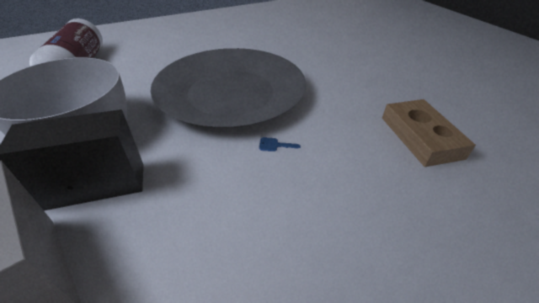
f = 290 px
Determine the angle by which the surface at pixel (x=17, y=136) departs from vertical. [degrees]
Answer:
90
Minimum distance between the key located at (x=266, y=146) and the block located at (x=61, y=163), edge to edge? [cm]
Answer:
13
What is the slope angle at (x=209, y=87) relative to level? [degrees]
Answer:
0
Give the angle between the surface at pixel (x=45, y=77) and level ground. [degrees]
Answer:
87
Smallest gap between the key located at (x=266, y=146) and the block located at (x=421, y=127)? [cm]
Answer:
12
